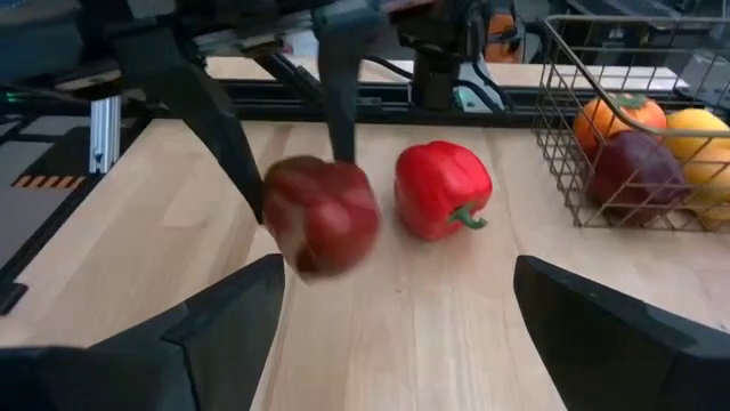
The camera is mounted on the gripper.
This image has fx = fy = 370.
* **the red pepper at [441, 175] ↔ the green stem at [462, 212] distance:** 3.5 centimeters
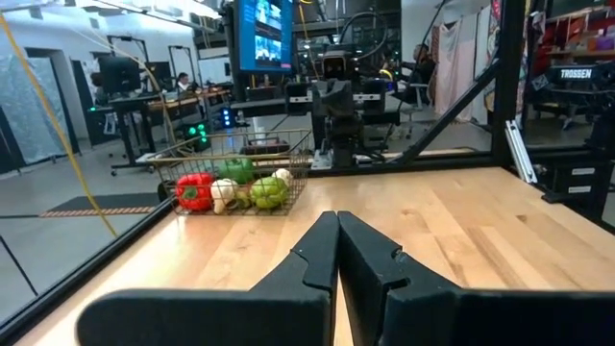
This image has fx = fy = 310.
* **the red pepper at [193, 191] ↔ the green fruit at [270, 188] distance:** 15.5 centimeters
